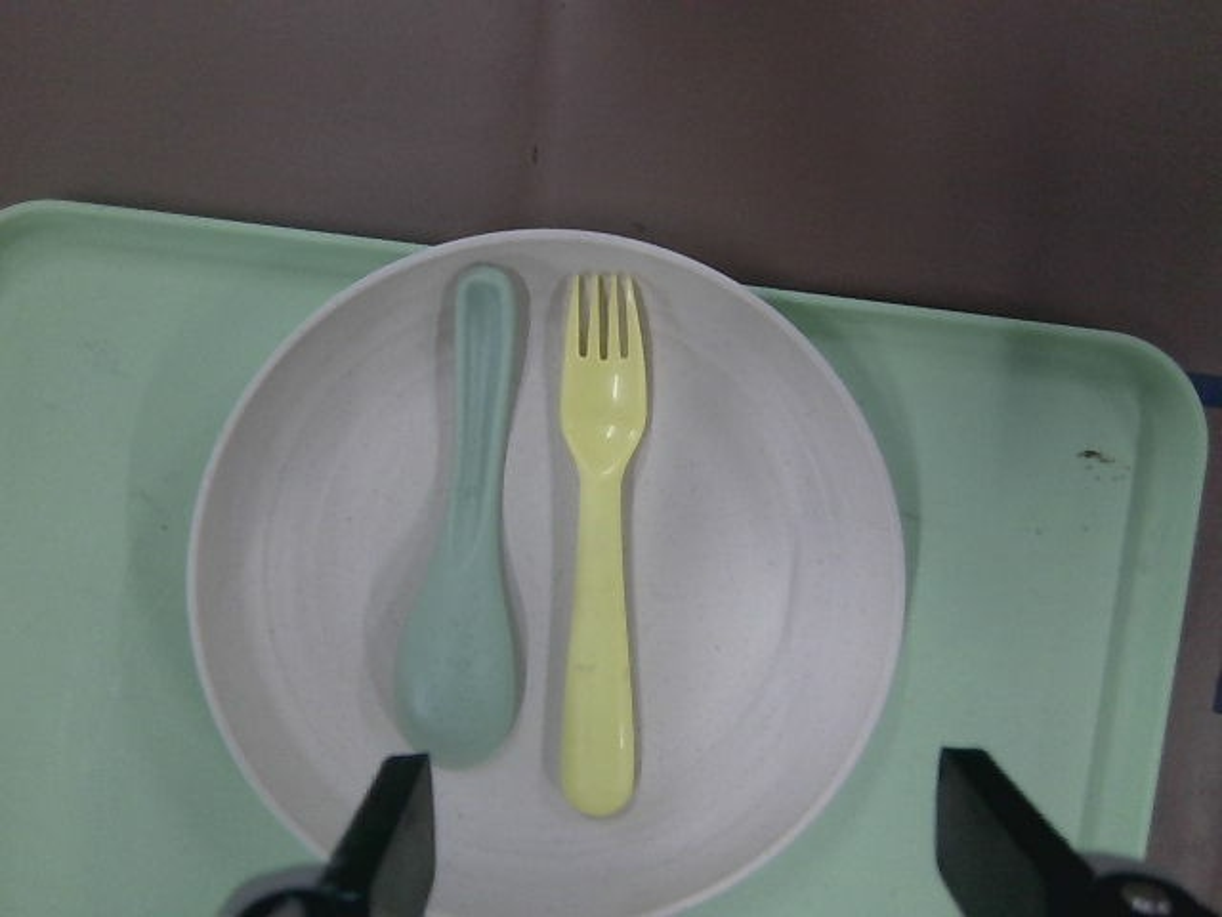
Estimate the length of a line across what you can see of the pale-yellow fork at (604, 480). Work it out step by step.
Real size ≈ 16.1 cm
Edge pixels: (604, 276), (604, 816)
Size in pixels = 816 − 276 = 540 px
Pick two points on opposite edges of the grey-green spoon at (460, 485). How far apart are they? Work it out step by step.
Real size ≈ 14.7 cm
Edge pixels: (455, 765), (465, 272)
Size in pixels = √((465 − 455)² + (765 − 272)²) = 493 px
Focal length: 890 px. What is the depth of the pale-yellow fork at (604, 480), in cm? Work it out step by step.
Distance = focal length × real size ÷ size in pixels = 890 × 16.1 ÷ 540 = 26.5 cm
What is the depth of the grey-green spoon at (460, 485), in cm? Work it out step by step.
Distance = focal length × real size ÷ size in pixels = 890 × 14.7 ÷ 493 = 26.5 cm
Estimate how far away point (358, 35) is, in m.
0.262
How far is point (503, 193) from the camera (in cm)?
26.8
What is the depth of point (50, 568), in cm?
26.4
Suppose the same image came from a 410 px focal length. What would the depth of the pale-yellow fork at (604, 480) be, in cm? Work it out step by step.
Distance = focal length × real size ÷ size in pixels = 410 × 16.1 ÷ 540 = 12.2 cm
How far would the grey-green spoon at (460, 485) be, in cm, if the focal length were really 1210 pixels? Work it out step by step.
Distance = focal length × real size ÷ size in pixels = 1210 × 14.7 ÷ 493 = 36.1 cm
